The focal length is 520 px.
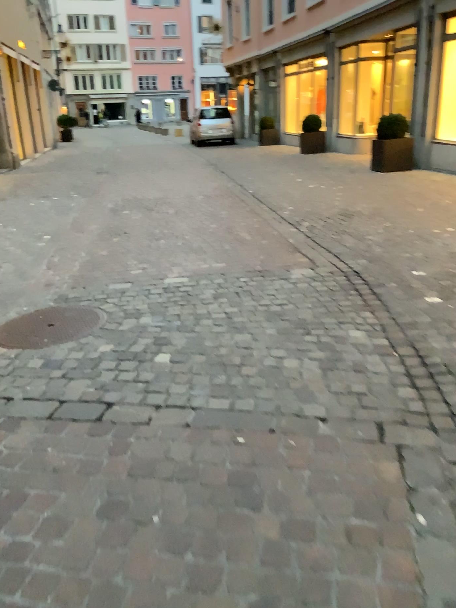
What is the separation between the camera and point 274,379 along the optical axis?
2594 millimetres

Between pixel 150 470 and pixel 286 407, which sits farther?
pixel 286 407

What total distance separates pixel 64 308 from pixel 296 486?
2.40m

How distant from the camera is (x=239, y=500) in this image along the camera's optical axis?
1783 mm

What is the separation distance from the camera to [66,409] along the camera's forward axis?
241cm

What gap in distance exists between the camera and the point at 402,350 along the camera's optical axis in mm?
2880

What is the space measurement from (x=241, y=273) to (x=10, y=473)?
259 cm

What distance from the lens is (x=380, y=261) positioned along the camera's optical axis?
4.39 meters

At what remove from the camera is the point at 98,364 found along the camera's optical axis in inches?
111

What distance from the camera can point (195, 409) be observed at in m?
2.36

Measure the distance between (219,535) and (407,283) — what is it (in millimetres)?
2752

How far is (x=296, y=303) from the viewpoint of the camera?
357 centimetres

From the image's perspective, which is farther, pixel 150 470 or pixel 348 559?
pixel 150 470

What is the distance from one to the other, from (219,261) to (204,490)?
2.87 meters

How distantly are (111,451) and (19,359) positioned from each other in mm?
1163

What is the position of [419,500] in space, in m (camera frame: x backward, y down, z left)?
(-1.77, 0.66, -0.64)

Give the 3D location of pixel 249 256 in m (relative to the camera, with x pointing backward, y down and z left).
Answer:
(-4.61, -0.42, -0.19)

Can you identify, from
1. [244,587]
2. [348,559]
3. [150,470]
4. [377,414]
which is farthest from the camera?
[377,414]

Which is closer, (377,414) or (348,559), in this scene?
(348,559)

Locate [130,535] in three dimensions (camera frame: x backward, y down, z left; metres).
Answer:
(-1.65, 0.73, 0.30)

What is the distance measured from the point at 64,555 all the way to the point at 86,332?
181 centimetres

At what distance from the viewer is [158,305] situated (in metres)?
3.64

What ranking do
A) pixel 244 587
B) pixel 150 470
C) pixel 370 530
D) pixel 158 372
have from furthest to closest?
pixel 158 372 → pixel 150 470 → pixel 370 530 → pixel 244 587
